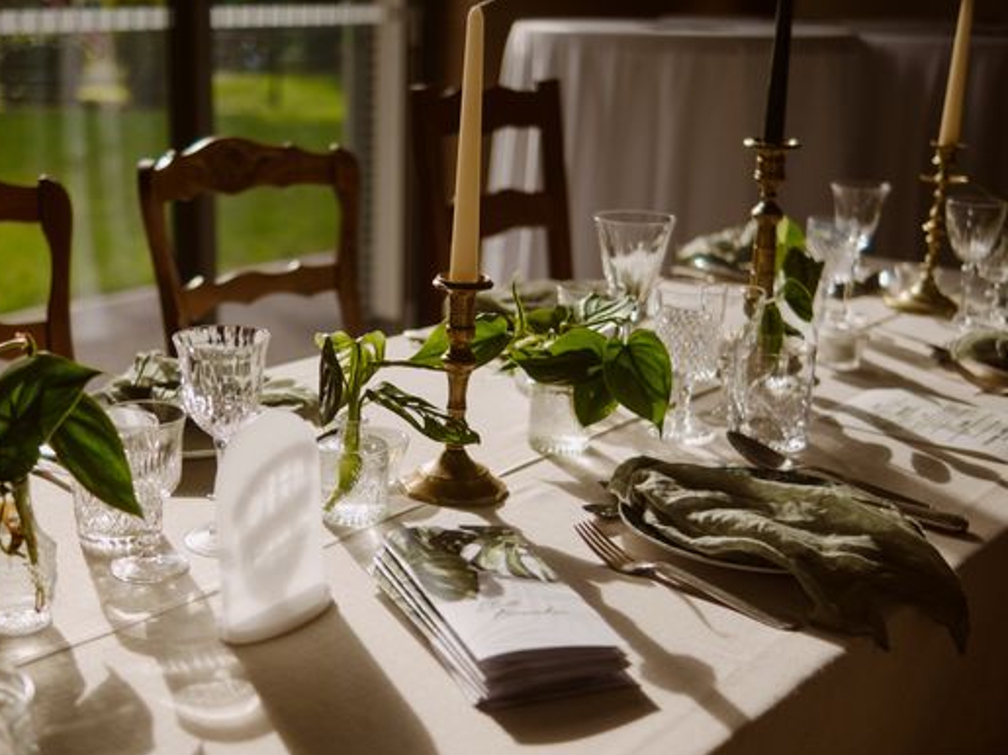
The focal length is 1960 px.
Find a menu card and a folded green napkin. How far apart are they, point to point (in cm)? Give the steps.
Menu card: pixel (498, 615), depth ≈ 133.6 cm
Folded green napkin: pixel (801, 540), depth ≈ 144.9 cm
Offset in the image plane ≈ 23.5 cm
Depth offset = 144.9 − 133.6 = 11.3 cm
Straight-line distance = √(offset in the image plane² + depth offset²) = √(23.5² + 11.3²) = 26.1 cm
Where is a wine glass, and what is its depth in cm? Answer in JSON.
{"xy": [220, 392], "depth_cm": 152.2}
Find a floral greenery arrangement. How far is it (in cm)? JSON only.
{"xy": [18, 448], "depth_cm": 124.4}
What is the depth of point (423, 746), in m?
1.245
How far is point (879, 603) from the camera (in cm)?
141.7
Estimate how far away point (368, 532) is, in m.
1.537
